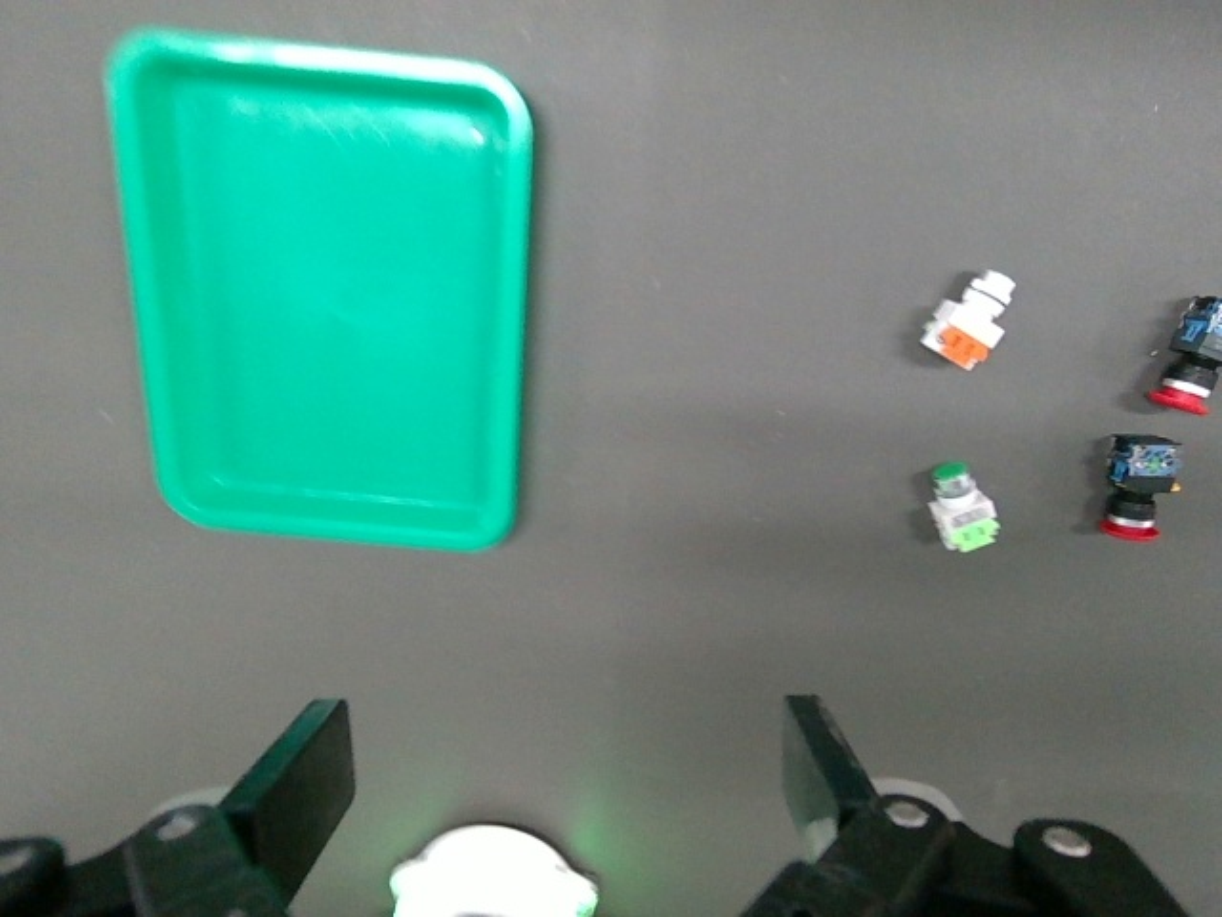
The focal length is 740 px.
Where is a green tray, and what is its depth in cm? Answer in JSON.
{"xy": [325, 201], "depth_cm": 50.7}
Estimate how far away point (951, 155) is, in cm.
49.1
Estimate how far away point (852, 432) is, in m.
0.556
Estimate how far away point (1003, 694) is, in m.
0.630
